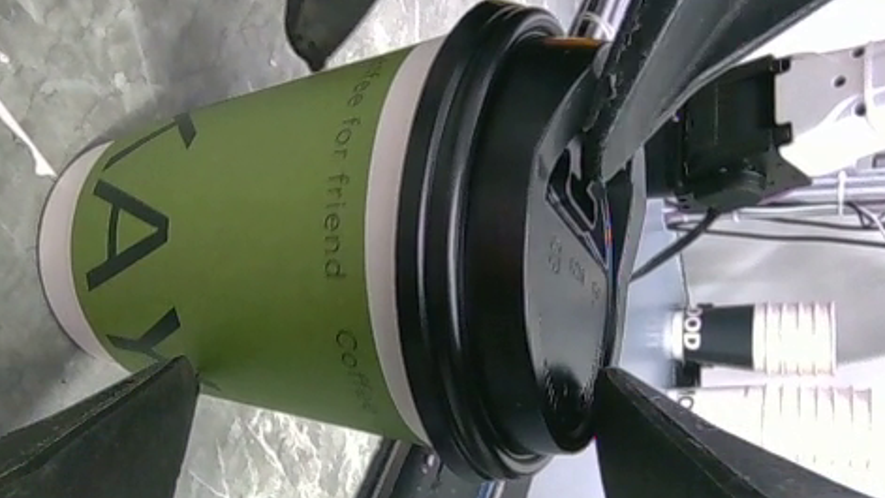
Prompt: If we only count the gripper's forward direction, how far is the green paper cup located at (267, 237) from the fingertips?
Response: 0.7 centimeters

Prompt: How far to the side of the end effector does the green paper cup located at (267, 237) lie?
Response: left 2.0 centimeters

